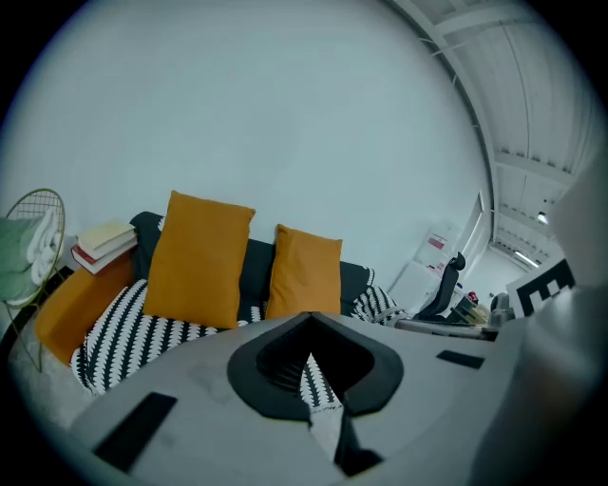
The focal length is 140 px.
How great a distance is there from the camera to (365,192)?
0.774m

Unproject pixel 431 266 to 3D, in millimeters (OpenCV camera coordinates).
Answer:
(1100, 211, 1018)

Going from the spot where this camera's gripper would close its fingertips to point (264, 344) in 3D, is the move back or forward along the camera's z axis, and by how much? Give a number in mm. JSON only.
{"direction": "back", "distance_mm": 47}

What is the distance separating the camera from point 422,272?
3.424ft

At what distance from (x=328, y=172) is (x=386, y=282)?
1.106m

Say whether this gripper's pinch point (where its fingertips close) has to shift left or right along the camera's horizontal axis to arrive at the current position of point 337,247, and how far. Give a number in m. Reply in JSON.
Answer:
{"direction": "right", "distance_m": 0.165}

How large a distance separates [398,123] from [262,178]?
87.8 cm

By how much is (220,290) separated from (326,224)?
1.977ft

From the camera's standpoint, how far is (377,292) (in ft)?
3.129

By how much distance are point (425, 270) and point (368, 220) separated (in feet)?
2.507

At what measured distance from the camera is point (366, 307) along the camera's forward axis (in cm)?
94.1

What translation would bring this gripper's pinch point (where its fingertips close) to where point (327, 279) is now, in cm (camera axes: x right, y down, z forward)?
(9.3, 12.8, 57.1)

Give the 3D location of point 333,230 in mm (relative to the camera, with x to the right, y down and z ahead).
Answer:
(158, -71, 819)

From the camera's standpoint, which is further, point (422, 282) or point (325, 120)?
point (422, 282)

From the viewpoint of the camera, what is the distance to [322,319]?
0.305 feet

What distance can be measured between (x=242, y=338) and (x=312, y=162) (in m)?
0.715

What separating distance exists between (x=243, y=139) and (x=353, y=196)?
24.57 inches

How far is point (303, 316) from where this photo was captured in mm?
98

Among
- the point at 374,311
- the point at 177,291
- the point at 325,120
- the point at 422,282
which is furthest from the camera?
the point at 422,282

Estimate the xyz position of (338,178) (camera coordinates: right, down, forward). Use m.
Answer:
(0.166, -0.330, 0.699)

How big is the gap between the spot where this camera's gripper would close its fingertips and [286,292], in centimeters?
50.9

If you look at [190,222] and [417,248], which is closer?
[190,222]

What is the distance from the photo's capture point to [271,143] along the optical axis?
548mm

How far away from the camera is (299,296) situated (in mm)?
594

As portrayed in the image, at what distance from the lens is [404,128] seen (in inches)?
25.84

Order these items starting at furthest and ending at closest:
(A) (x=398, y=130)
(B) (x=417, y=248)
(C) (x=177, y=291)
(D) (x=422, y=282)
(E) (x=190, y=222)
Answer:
(B) (x=417, y=248) → (D) (x=422, y=282) → (A) (x=398, y=130) → (E) (x=190, y=222) → (C) (x=177, y=291)

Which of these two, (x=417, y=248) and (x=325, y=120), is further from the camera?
(x=417, y=248)
